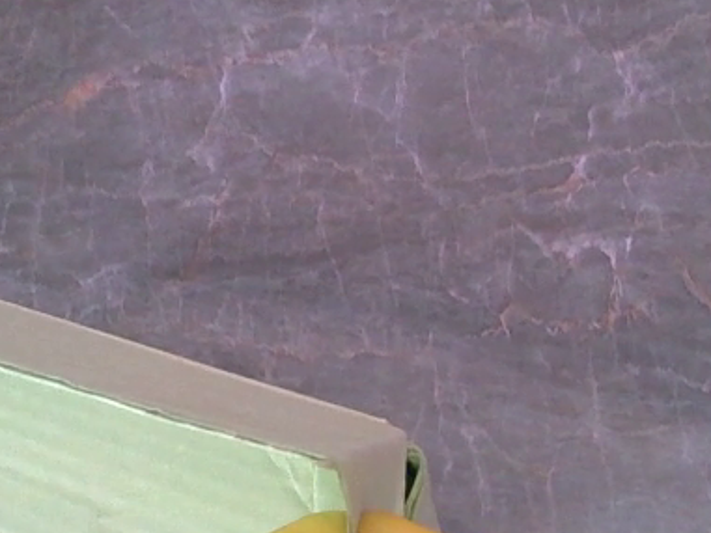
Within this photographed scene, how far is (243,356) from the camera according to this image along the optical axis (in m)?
0.236

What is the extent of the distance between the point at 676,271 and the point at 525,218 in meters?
0.048

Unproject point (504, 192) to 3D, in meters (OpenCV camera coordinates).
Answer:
(0.049, -0.024, 0.241)

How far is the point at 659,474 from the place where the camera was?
19.8cm

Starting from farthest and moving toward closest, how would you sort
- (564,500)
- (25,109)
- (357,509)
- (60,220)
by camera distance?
(25,109) > (60,220) > (564,500) > (357,509)

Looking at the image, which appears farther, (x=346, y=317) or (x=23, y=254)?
(x=23, y=254)

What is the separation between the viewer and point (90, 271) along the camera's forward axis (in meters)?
0.260

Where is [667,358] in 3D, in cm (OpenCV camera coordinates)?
(9.0, 2.7, 21.0)

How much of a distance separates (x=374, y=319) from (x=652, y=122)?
11.3 cm

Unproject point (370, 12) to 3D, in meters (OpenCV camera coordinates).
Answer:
(0.006, -0.099, 0.284)

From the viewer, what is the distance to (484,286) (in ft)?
0.755

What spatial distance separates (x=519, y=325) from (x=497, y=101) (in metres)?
0.083

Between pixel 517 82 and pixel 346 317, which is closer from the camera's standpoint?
pixel 346 317

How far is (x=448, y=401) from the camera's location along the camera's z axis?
0.714ft

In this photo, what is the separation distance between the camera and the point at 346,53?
0.278 m

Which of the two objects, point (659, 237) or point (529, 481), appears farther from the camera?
point (659, 237)

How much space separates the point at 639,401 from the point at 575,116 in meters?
0.099

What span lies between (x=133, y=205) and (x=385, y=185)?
9.4cm

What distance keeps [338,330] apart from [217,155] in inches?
3.35

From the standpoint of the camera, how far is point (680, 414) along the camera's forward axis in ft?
0.667

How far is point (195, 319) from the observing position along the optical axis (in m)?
0.245

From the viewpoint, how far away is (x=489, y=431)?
212 millimetres

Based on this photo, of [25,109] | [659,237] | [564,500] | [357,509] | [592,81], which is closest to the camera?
[357,509]
